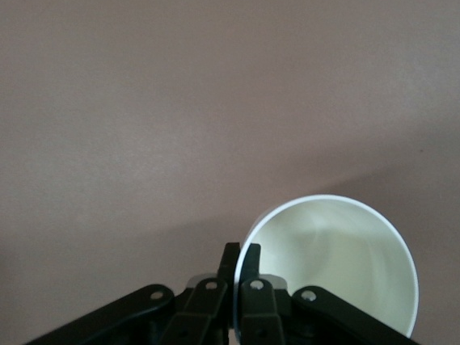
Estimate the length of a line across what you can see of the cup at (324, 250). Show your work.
Actual span: about 8.3 cm
Edge pixels: (251, 229), (416, 278)
Span in the image = sqrt((416 - 251)^2 + (278 - 229)^2) = 172 px
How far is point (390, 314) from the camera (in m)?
0.156
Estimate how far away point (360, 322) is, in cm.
9.8
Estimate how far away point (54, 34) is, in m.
0.305
